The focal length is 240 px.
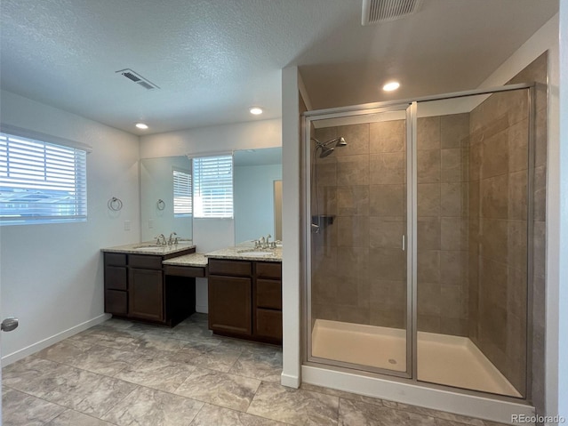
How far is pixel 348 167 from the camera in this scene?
102 inches

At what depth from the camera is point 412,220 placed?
184 centimetres

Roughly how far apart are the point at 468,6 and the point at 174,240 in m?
3.65

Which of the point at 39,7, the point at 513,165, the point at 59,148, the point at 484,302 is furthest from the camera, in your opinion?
the point at 59,148

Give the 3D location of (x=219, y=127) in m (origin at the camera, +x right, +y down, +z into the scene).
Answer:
(-0.85, -1.12, 3.10)

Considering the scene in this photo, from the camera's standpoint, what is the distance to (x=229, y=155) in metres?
3.07

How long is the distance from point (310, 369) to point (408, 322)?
2.85 feet

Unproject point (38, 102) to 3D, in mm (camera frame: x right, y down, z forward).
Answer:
(-2457, -1105, 2371)

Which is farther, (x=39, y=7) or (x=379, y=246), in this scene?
(x=379, y=246)

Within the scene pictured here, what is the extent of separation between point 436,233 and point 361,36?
6.24 feet

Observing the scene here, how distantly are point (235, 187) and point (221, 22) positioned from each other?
186 cm

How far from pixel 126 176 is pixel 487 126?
413 cm

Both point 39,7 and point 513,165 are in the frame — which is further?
point 513,165

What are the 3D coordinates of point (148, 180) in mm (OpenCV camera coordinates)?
(-1969, -481, 3449)

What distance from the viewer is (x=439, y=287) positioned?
239 centimetres

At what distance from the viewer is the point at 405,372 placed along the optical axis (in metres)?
1.80

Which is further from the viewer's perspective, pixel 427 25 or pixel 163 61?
pixel 163 61

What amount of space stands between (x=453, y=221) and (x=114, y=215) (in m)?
4.00

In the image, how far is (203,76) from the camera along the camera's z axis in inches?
77.8

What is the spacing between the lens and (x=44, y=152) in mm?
2434

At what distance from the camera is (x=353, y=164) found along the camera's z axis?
2.57 meters

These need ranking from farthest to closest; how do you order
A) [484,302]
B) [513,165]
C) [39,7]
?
1. [484,302]
2. [513,165]
3. [39,7]

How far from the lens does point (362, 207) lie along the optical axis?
2.59 m
